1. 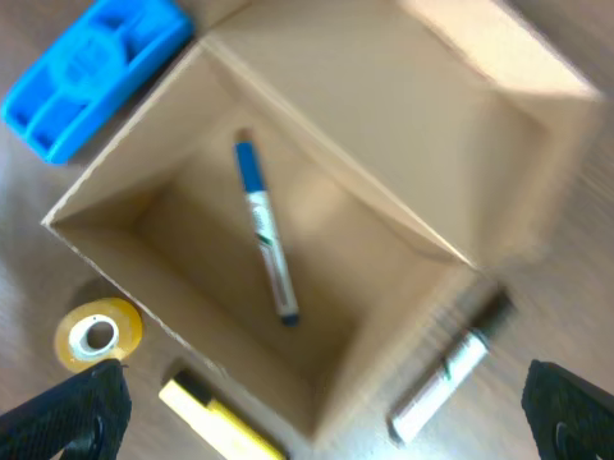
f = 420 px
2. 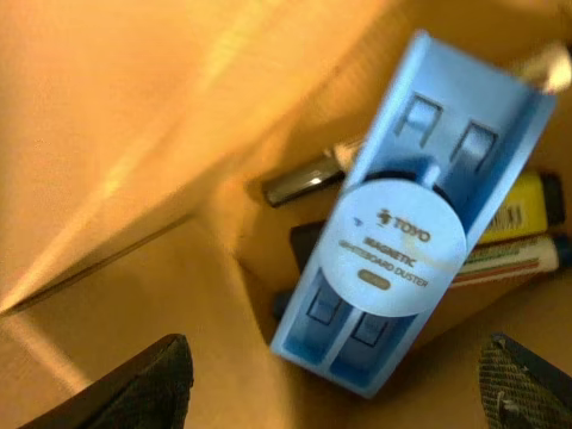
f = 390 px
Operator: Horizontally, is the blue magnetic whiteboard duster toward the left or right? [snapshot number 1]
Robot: left
